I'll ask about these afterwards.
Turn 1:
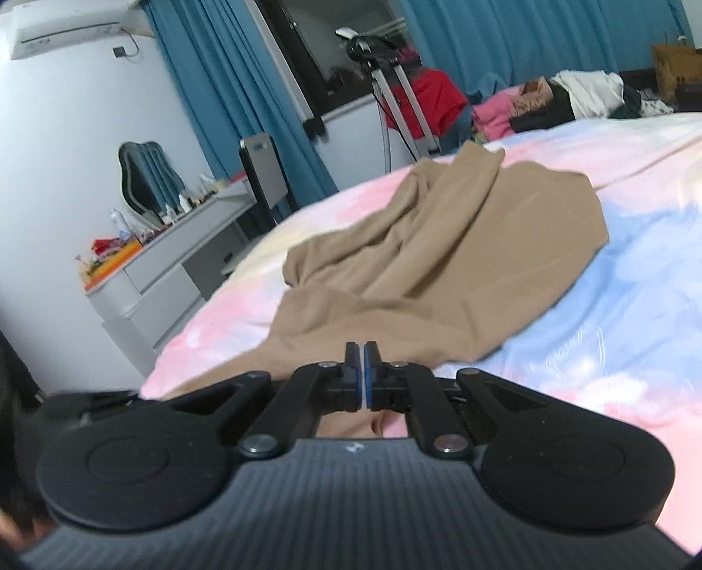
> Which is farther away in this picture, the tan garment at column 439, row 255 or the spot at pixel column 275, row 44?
The spot at pixel column 275, row 44
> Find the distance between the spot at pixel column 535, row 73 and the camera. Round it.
46 inches
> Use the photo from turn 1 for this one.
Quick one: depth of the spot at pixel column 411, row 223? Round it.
16 inches
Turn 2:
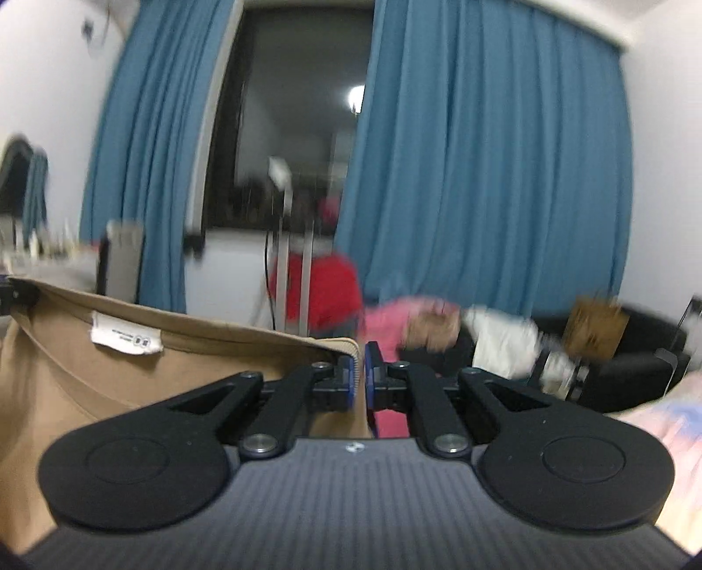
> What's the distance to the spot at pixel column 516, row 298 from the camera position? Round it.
57 inches
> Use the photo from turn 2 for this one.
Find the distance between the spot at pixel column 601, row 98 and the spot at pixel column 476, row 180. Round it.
42 inches
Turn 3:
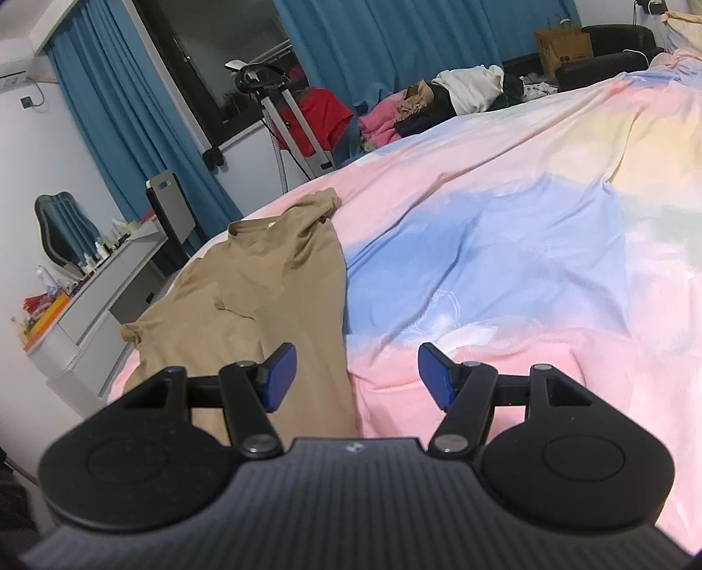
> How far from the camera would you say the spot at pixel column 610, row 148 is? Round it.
14 inches
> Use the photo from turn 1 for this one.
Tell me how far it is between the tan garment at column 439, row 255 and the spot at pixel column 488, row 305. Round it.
4 inches
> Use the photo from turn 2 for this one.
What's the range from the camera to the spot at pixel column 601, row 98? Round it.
50 inches
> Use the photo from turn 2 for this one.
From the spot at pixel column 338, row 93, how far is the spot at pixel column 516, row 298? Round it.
55 inches
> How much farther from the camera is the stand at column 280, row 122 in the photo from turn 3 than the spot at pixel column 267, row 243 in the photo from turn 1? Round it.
17 inches
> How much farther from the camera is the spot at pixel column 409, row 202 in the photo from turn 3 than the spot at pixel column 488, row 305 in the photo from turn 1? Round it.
9 inches
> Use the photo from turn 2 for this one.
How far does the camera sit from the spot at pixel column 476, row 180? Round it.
54 inches
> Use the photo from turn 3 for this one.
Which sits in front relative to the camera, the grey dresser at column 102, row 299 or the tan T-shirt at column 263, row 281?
The tan T-shirt
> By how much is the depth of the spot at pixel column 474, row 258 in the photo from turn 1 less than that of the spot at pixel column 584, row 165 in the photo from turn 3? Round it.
2 inches
